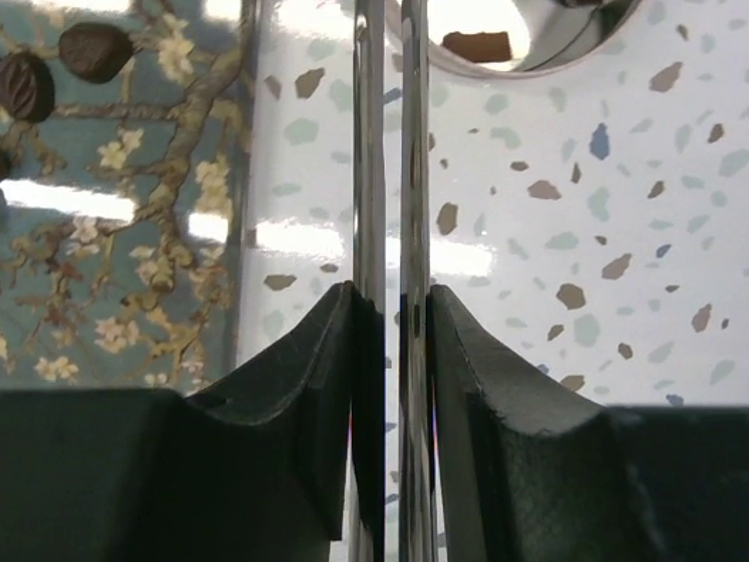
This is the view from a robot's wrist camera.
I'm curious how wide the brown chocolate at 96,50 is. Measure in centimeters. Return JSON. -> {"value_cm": 3.2}
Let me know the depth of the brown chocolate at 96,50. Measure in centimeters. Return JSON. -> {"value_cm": 27.9}
